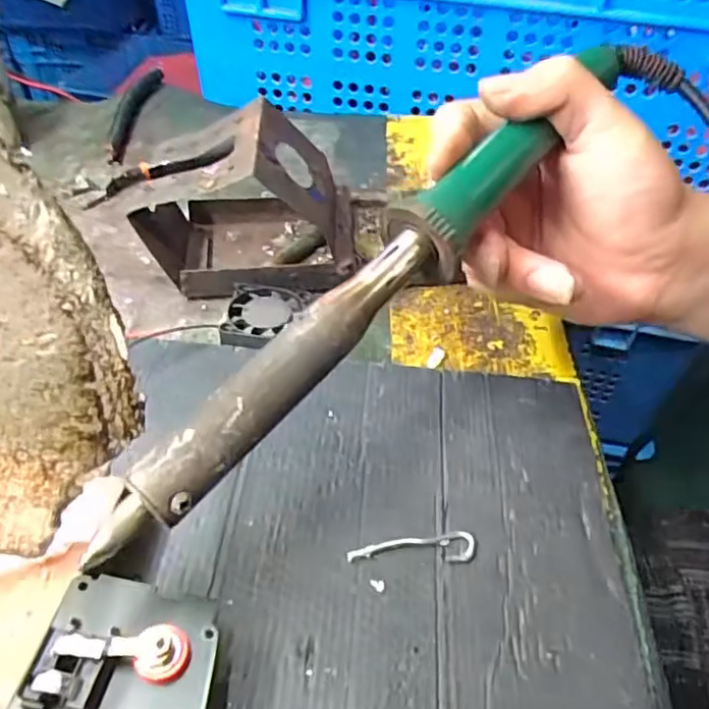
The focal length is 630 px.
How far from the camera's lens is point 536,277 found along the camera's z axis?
0.764 feet

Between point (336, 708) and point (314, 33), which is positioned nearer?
point (336, 708)

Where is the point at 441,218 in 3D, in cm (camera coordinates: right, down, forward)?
(2.9, -4.5, 20.6)

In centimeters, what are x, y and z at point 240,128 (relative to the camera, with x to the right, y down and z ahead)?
(-5.6, -11.2, 31.0)

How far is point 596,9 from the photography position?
479 mm

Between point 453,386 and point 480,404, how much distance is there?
16 millimetres

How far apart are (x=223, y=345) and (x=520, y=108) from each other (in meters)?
0.17

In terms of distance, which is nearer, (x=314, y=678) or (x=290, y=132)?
(x=314, y=678)

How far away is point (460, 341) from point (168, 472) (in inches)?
7.42

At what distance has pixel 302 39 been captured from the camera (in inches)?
21.81

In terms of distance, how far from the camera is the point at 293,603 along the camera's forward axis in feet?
0.72

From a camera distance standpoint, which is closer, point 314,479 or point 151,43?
point 314,479

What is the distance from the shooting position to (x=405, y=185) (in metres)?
0.44

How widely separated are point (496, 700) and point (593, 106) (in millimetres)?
206

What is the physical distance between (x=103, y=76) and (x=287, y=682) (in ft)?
6.67

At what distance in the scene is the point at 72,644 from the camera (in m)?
0.18

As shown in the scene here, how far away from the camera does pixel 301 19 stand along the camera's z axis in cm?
54.0

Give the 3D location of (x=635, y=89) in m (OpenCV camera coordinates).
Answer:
(0.121, -0.114, 0.270)

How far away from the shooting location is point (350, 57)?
1.831ft

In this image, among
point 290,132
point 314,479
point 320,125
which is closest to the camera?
point 314,479

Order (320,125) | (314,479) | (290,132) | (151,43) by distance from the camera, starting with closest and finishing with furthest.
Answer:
1. (314,479)
2. (290,132)
3. (320,125)
4. (151,43)

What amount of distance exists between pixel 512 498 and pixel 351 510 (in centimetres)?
6.4

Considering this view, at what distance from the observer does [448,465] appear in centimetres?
26.3
